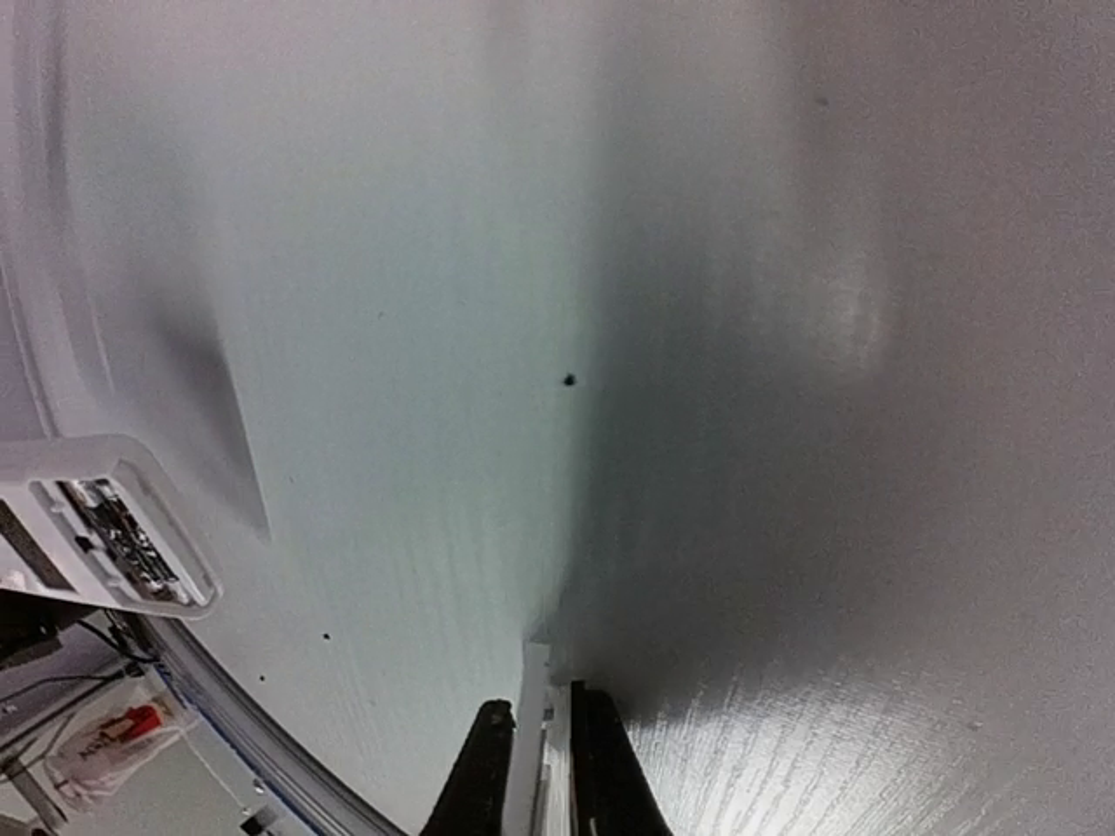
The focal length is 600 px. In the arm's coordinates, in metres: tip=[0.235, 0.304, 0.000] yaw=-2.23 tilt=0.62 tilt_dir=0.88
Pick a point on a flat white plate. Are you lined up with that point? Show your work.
Flat white plate: pixel (539, 697)
Spot straight below the gripper: (562, 700)
Gap right in the picture ≈ 0.001 m
Gap up in the picture ≈ 0.010 m
Picture right, in the arm's axes = (cos(yaw), sin(yaw)) = (cos(-2.23), sin(-2.23)) = (-0.612, -0.790)
Picture up, in the arm's axes = (-sin(yaw), cos(yaw)) = (0.790, -0.612)
Move = gap right * picture right + gap up * picture up = 0.001 * (-0.612, -0.790) + 0.010 * (0.790, -0.612) = (0.007, -0.007) m
New position = tip + move = (0.235, 0.304) + (0.007, -0.007) = (0.242, 0.297) m
Length of the move = sqrt(0.007^2 + (-0.007)^2) = 0.010 m
Lined up (within 0.02 m)? 0.010 < 0.02, so yes
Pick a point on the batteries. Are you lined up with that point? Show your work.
Batteries: pixel (115, 528)
Spot straight below the gripper: (562, 700)
Gap right in the picture ≈ -0.099 m
Gap up in the picture ≈ 0.015 m
Picture right, in the arm's axes = (cos(yaw), sin(yaw)) = (cos(-2.23), sin(-2.23)) = (-0.612, -0.790)
Picture up, in the arm's axes = (-sin(yaw), cos(yaw)) = (0.790, -0.612)
Move = gap right * picture right + gap up * picture up = -0.099 * (-0.612, -0.790) + 0.015 * (0.790, -0.612) = (0.072, 0.069) m
New position = tip + move = (0.235, 0.304) + (0.072, 0.069) = (0.307, 0.373) m
Length of the move = sqrt(0.072^2 + 0.069^2) = 0.100 m
Lined up (within 0.02 m)? 0.100 >= 0.02, so no
